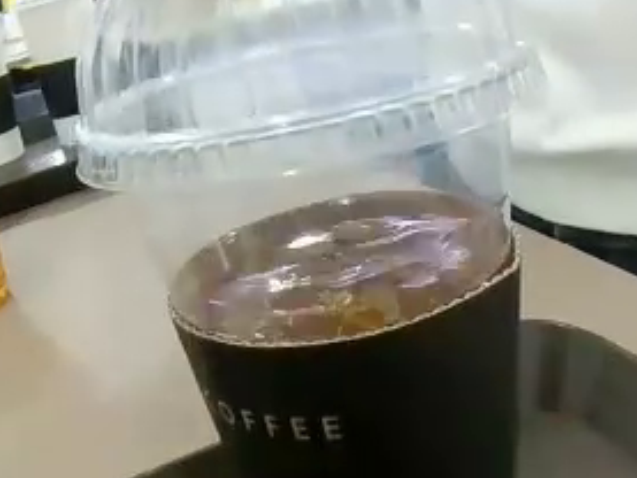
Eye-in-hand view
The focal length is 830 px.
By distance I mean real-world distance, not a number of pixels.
Q1. How much is the distance from pixel 408,54 to pixel 272,458?
A1. approx 8.3 centimeters

Q2. Compute the depth of pixel 272,458 in camera coordinates.
A2. Pixel 272,458 sits about 16.3 centimeters away.

Q3. I'm trying to figure out how much farther back pixel 192,384 is than pixel 424,325. Any idea?
A3. 21.3 centimeters, approximately.

Q4. depth of pixel 408,54
A4. The camera is 13.5 centimeters from pixel 408,54.

Q5. Is pixel 599,458 further back in the scene than pixel 226,198? True or false?
A5. true

Q6. what depth is pixel 348,380 at
A6. Roughly 14.8 centimeters from the viewpoint.

Q7. distance from pixel 348,380 to pixel 226,198?
A7. 3.9 centimeters

